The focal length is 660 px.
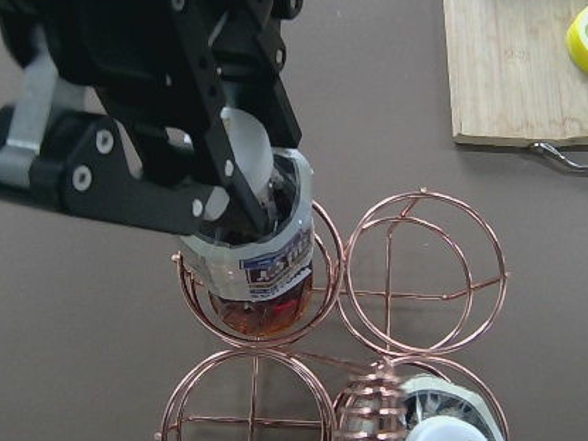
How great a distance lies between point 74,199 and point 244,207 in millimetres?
88

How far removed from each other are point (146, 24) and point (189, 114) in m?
0.032

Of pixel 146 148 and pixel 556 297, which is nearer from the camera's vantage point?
pixel 146 148

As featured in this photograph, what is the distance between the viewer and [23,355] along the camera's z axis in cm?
43.7

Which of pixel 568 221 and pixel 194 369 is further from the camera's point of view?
pixel 568 221

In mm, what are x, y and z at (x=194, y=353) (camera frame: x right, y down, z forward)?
(-67, 90, 448)

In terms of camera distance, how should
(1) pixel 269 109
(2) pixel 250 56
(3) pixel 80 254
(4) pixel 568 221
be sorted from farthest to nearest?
(4) pixel 568 221 > (3) pixel 80 254 > (1) pixel 269 109 > (2) pixel 250 56

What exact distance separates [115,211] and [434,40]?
41.9 centimetres

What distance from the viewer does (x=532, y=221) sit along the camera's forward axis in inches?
19.65

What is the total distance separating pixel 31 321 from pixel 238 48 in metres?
0.294

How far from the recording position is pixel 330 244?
476 millimetres

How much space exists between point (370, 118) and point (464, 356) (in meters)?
0.191

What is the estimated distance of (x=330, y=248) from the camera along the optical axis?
47.6 centimetres

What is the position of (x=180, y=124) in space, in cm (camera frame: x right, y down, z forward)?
(-3.4, -2.9, 19.6)

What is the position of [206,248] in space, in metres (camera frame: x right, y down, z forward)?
(-0.037, 0.012, 0.278)

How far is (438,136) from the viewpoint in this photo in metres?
0.512

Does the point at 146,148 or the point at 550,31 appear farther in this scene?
the point at 550,31

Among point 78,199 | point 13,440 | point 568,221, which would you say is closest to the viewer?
point 78,199

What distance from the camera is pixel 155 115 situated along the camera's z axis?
19.4 cm

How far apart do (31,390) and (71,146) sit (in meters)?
0.321

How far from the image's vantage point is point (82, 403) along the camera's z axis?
1.418ft

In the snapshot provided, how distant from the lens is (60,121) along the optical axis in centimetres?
16.4

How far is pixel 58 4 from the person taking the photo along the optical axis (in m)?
0.145
